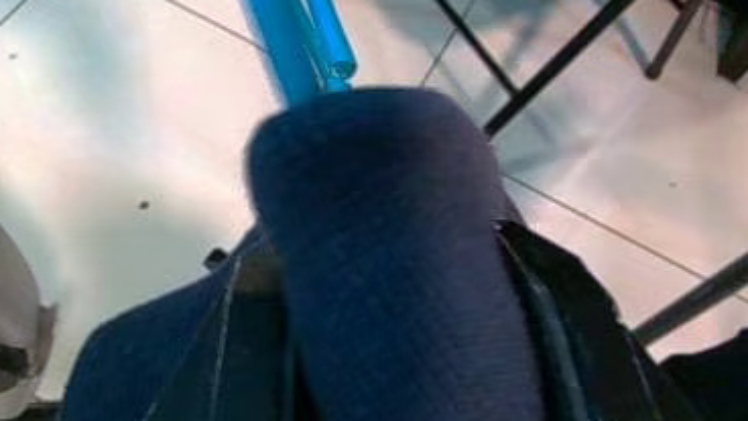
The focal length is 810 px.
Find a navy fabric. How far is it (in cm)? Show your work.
Position in the image: (375, 184)
Edge pixels: (309, 384), (526, 321)
Apparent size = √((526 - 309)² + (384 - 321)²) = 226 px
True size ≈ 2.1 cm
Depth = focal length × true size / apparent size = 810 × 2.1 / 226 = 7.5 cm
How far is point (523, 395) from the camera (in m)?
0.071
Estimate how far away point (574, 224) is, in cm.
100.0
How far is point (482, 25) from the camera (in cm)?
117.3
